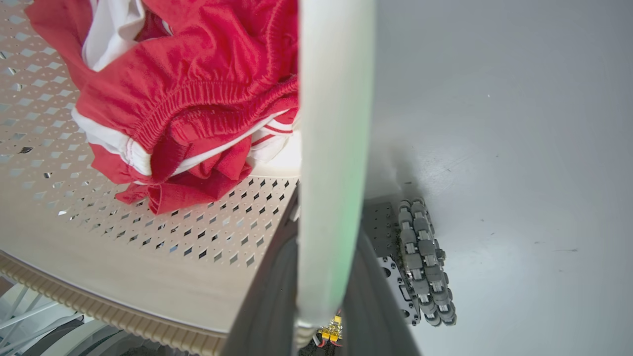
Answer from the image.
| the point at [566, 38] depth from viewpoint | 31.2 cm |
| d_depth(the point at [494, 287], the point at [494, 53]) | 17.4 cm |
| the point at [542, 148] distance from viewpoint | 37.2 cm |
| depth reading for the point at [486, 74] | 35.3 cm |
